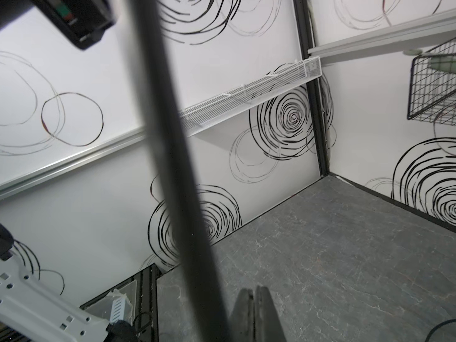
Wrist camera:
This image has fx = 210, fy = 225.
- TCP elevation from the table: 373 mm.
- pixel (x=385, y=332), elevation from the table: 0 mm.
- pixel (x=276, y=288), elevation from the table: 0 mm.
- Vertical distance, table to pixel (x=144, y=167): 295 mm.
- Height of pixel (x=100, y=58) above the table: 558 mm.
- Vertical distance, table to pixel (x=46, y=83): 543 mm.
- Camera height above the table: 459 mm.
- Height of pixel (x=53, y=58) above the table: 581 mm.
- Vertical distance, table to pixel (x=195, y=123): 363 mm.
